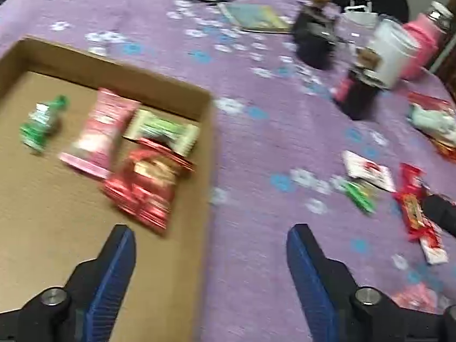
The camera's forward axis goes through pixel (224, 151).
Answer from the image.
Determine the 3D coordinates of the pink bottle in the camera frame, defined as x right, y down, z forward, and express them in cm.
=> (42.9, -19.3, 53.9)
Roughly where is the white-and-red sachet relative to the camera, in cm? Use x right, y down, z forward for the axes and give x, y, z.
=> (18.3, 2.3, 35.5)
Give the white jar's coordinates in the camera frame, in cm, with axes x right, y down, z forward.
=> (30.3, -15.8, 48.3)
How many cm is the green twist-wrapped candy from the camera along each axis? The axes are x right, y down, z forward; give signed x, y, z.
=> (-13.2, -1.4, 23.9)
